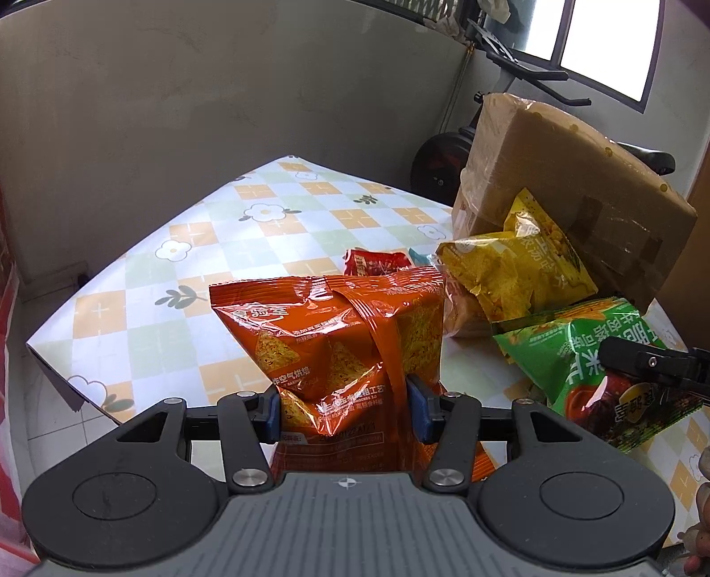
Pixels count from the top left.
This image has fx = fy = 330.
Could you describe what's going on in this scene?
A black gripper is holding a shiny orange-red snack packet above a table with a checked, floral-patterned top. Other colourful packets and a large brown box wrapped in tape sit on the table. Behind it are plain walls, a bright window and part of an exercise bike.
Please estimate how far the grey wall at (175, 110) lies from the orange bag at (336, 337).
41.2 in
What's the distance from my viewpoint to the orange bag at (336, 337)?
4.3 in
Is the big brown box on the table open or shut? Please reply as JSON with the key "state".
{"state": "shut"}
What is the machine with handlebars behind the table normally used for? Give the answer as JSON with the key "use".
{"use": "indoor cycling exercise"}
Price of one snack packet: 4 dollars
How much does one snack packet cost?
One snack packet costs 4 dollars.
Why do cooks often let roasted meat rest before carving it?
Resting helps the meat hold on to its juices, so less runs out when it is carved.
